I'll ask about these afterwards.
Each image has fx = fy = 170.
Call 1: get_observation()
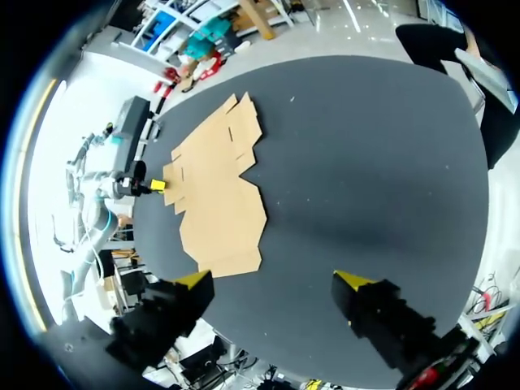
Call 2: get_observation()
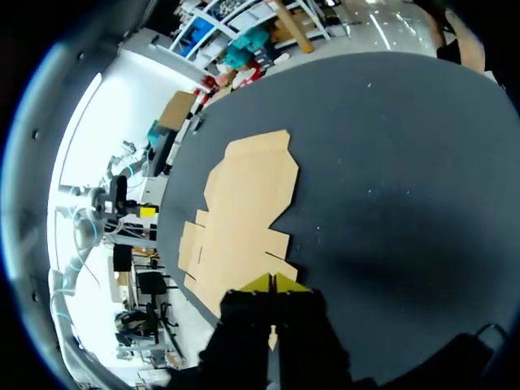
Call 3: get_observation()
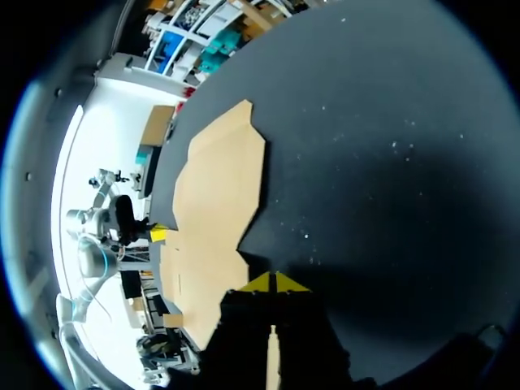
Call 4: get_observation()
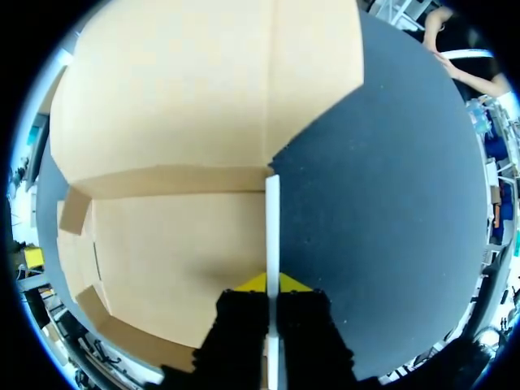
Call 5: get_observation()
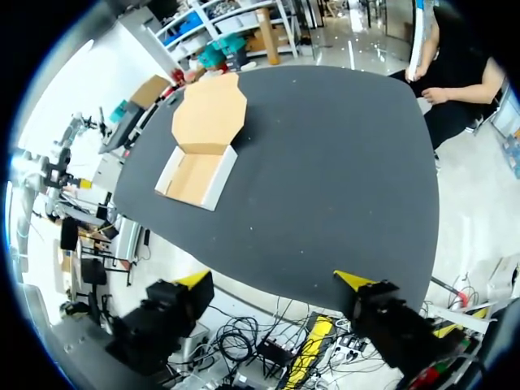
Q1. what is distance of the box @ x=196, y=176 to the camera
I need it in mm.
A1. 396

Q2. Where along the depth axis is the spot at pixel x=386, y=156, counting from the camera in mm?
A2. 281

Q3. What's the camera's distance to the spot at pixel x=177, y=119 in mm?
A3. 383

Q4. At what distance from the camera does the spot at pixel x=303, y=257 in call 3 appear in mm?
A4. 116

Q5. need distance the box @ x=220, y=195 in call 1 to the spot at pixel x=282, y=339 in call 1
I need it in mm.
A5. 320

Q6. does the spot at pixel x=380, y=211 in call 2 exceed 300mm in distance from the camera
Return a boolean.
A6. false

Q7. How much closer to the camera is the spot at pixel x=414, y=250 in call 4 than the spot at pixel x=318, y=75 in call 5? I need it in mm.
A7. 301

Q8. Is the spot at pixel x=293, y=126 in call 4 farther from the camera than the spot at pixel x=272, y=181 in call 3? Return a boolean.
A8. false

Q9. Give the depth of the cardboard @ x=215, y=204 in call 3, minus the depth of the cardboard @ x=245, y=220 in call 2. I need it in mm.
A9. -108

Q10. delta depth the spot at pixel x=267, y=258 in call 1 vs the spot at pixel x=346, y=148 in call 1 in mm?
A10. 53

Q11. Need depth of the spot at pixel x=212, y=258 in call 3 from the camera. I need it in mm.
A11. 196

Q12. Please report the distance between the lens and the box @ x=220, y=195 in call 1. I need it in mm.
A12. 346

